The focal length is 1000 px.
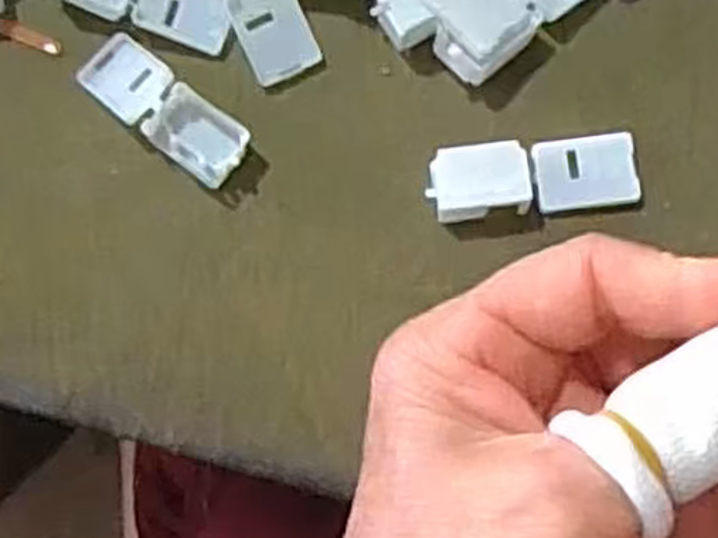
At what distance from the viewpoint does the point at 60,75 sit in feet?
0.949

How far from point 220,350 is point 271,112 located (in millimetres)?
69

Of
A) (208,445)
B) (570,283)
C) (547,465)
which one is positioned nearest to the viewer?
(547,465)

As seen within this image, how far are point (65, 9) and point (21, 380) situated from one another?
108mm

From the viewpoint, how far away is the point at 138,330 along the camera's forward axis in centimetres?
27.3

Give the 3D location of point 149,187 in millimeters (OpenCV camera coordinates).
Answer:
(-59, -23, 282)

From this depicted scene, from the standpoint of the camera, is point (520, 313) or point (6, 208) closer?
point (520, 313)

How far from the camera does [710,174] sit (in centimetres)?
27.6

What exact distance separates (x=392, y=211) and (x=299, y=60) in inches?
2.03

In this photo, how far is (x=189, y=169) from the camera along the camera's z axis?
0.917 feet

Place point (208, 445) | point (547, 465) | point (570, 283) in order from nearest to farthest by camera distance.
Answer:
point (547, 465), point (570, 283), point (208, 445)

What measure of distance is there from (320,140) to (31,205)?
85 mm

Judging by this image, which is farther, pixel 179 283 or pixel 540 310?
pixel 179 283

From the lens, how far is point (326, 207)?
0.279m

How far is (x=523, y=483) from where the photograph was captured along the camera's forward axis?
178 millimetres

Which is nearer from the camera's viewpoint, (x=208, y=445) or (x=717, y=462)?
(x=717, y=462)

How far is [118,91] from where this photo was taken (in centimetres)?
28.0

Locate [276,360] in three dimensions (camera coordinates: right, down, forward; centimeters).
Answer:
(-2.2, 2.5, 27.1)

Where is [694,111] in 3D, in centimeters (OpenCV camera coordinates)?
(9.2, -4.3, 28.0)

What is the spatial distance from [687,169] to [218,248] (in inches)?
5.10

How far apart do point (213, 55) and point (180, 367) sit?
9.0 cm

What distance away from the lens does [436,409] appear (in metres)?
0.197

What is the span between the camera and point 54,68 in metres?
0.289
